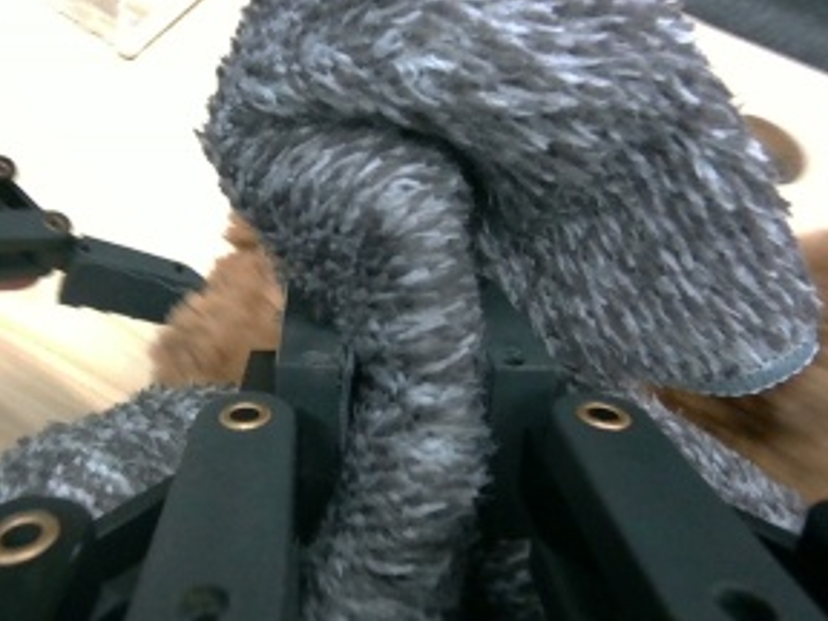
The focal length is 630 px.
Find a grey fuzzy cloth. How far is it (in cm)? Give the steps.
Pixel: (475, 127)
Opposite edges: (307, 296), (773, 195)
Size in the image = √((773 − 307)² + (296 − 195)²) = 477 px
Physical size ≈ 6.3 cm
Distance = focal length × physical size / size in the image = 630 × 6.3 / 477 = 8.3 cm
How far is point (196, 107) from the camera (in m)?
0.319
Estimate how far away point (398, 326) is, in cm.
7.8
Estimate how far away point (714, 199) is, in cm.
8.0
